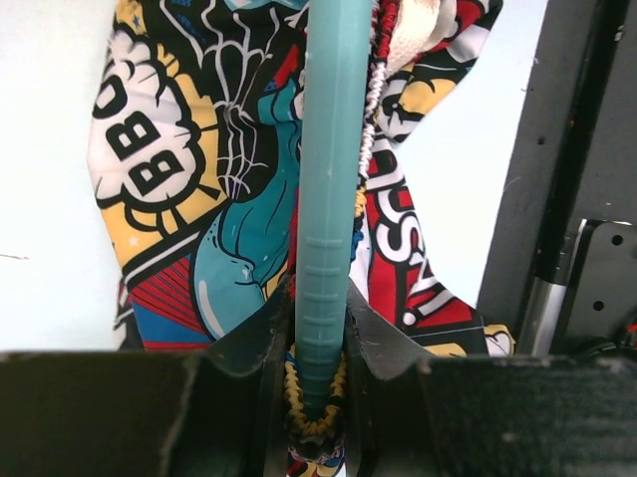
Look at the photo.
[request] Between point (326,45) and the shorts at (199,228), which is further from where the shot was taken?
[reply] The shorts at (199,228) sits farther back.
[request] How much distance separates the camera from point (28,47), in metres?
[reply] 0.240 m.
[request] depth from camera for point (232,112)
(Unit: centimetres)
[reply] Roughly 21.2 cm from the viewpoint.
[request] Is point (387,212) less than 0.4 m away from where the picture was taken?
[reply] Yes.
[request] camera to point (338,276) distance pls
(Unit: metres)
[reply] I'd say 0.090 m.
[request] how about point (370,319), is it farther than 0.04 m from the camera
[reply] Yes.
